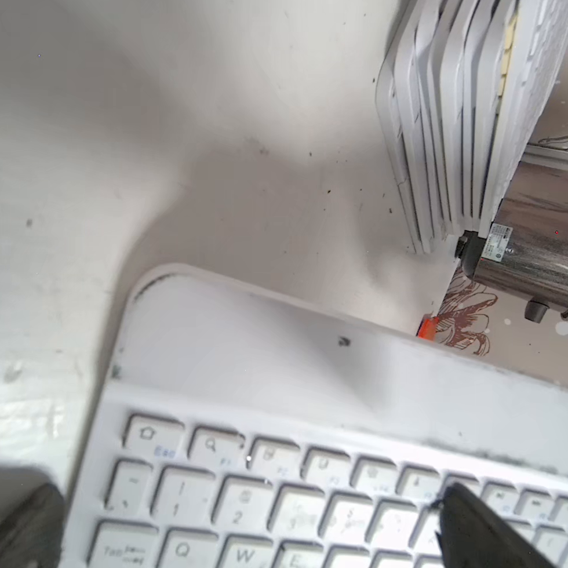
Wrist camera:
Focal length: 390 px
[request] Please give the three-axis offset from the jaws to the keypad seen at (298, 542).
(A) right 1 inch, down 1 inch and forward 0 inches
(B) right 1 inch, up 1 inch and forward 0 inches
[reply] A
